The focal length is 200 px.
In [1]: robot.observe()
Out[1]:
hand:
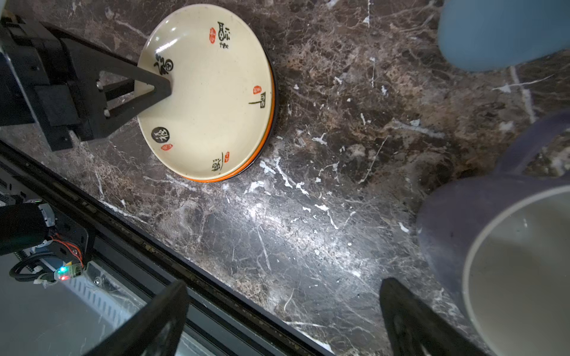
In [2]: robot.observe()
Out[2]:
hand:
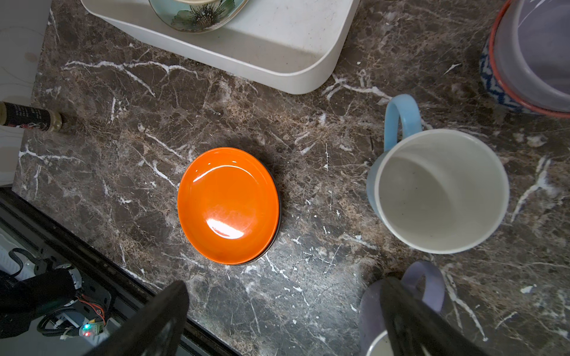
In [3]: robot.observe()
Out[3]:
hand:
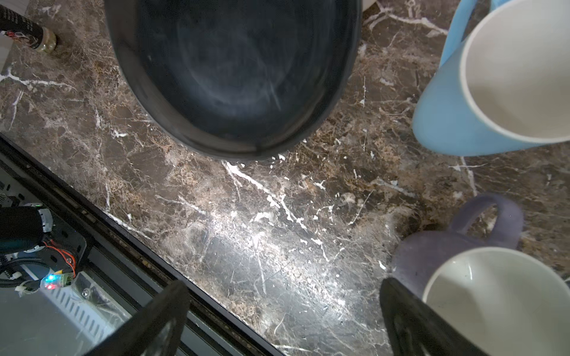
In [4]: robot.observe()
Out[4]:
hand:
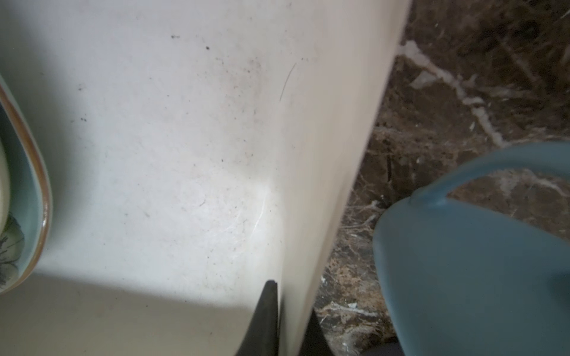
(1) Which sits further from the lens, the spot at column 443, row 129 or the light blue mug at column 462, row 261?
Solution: The spot at column 443, row 129.
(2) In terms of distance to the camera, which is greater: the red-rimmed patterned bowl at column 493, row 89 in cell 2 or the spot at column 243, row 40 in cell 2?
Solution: That would be the spot at column 243, row 40 in cell 2.
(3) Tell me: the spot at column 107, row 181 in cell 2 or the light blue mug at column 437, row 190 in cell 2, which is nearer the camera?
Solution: I'd say the light blue mug at column 437, row 190 in cell 2.
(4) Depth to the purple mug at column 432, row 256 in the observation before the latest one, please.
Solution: The camera is 14.8 cm from the purple mug at column 432, row 256 in the observation before the latest one.
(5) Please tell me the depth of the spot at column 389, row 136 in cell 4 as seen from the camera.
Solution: Roughly 12.0 cm.
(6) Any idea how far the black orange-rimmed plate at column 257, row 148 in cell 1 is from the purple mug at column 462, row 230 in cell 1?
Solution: That's roughly 15.4 cm.
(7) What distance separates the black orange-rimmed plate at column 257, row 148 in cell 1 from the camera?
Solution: The depth is 18.8 cm.
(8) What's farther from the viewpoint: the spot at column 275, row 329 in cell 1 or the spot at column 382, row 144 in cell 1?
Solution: I think the spot at column 275, row 329 in cell 1.
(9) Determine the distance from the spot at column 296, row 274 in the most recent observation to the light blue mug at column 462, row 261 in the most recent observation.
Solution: Just about 8.2 cm.
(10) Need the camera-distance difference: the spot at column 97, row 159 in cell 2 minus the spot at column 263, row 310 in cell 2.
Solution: The gap is 7.8 cm.
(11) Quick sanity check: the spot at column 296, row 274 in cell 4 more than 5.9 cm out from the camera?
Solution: Yes
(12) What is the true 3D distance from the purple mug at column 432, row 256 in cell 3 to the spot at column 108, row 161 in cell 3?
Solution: That's roughly 41.9 cm.
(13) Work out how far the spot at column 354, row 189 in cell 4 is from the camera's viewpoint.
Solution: Somewhere near 13.2 cm.
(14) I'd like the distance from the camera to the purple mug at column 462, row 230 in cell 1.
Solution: The depth is 10.2 cm.
